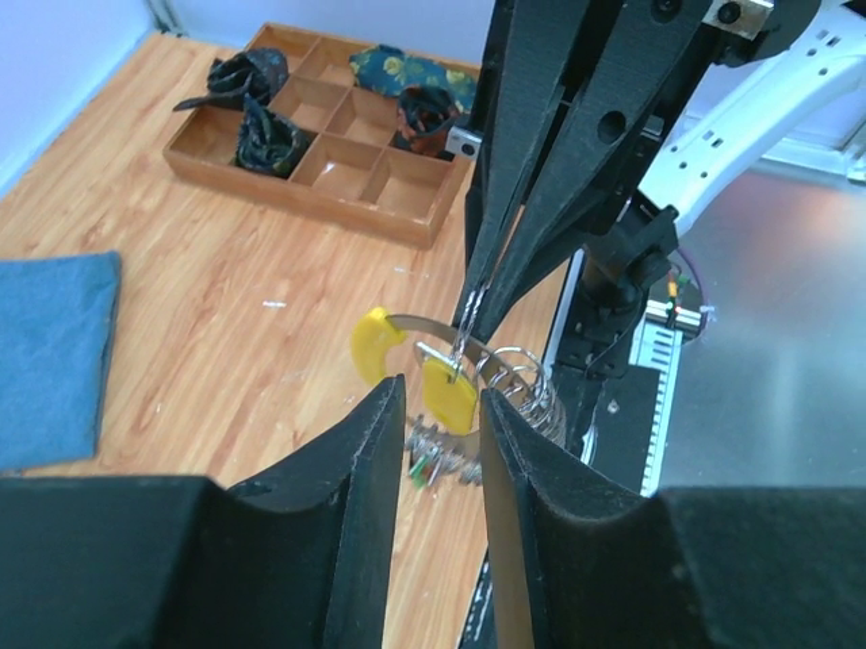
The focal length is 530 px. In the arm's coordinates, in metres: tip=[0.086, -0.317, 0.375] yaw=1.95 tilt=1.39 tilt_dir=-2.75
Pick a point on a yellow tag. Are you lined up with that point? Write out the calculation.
Yellow tag: at (374, 334)
Spot straight below the gripper: (458, 553)
Error right in the picture: about -0.028 m
Error up in the picture: about 0.039 m
Picture right, in the arm's axes = (cos(yaw), sin(yaw)) = (cos(1.95), sin(1.95)) = (-0.370, 0.929)
Picture up, in the arm's axes = (-sin(yaw), cos(yaw)) = (-0.929, -0.370)
Move = error right * picture right + error up * picture up = -0.028 * (-0.370, 0.929) + 0.039 * (-0.929, -0.370) = (-0.026, -0.040) m
Goal = tip + move = (0.086, -0.317) + (-0.026, -0.040) = (0.060, -0.357) m
Length of the move = sqrt((-0.026)^2 + (-0.040)^2) = 0.048 m
Lined up (within 0.02 m)? 0.048 >= 0.02, so no
